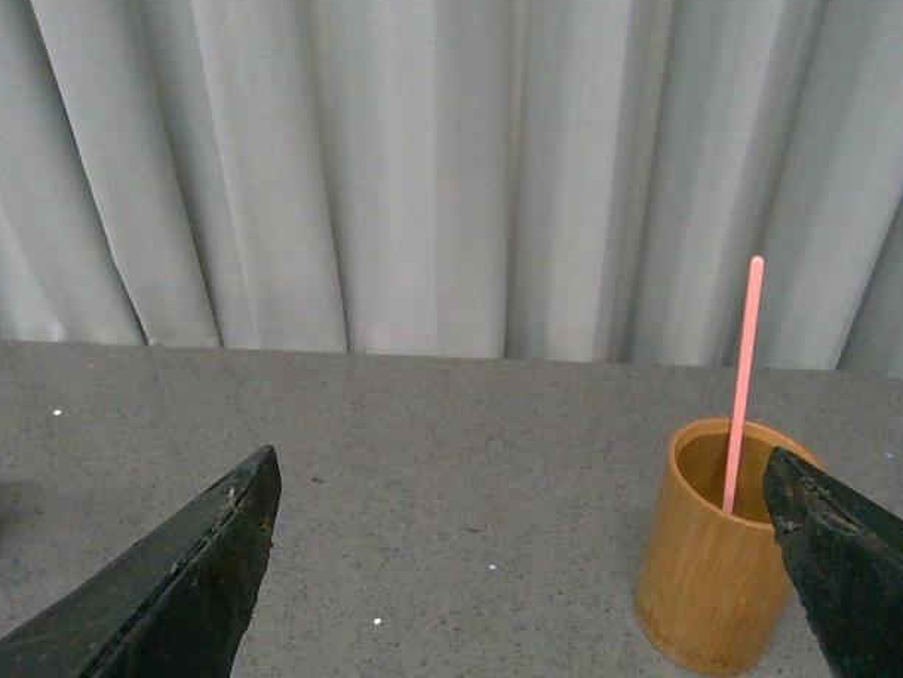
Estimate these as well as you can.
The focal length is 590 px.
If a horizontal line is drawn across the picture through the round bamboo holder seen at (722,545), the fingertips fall above it.
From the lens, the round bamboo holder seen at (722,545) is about 29.4 cm away.
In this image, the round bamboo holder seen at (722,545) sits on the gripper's right.
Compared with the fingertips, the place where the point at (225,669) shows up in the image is lower.
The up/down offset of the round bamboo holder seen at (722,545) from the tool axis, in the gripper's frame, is 17.1 cm down.
